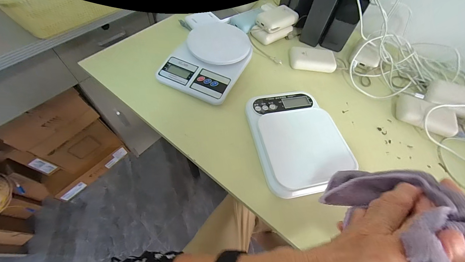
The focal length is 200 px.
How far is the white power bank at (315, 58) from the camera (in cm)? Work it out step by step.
Edges: (289, 57), (336, 62)
Real size ≈ 11.1 cm
Size in the image = √((336 - 289)² + (62 - 57)²) = 47 px
Depth = focal length × real size / size in the image = 200 × 11.1 / 47 = 47.2 cm
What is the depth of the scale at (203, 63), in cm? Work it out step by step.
Edges: (230, 24), (185, 93)
Real size ≈ 18.6 cm
Size in the image = √((230 - 185)² + (93 - 24)²) = 82 px
Depth = focal length × real size / size in the image = 200 × 18.6 / 82 = 45.4 cm
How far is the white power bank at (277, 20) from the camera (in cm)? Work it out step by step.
Edges: (258, 26), (295, 11)
Real size ≈ 10.0 cm
Size in the image = √((295 - 258)² + (26 - 11)²) = 40 px
Depth = focal length × real size / size in the image = 200 × 10.0 / 40 = 50.0 cm
